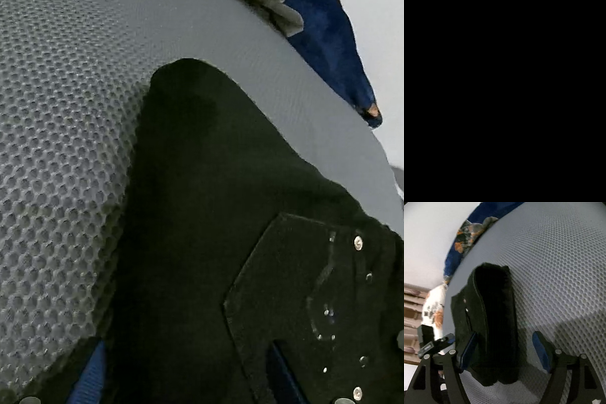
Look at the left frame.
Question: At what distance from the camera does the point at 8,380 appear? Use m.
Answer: Somewhere near 0.079 m.

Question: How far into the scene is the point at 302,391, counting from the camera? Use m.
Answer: That's 0.074 m.

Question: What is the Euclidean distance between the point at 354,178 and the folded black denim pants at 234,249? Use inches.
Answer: It's about 13.6 in.

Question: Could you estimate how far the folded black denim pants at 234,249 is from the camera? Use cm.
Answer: I'd say 13.7 cm.

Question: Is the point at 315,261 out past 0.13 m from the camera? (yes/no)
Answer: Yes

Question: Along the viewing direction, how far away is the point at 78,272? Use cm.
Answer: The camera is 11.4 cm from the point at 78,272.

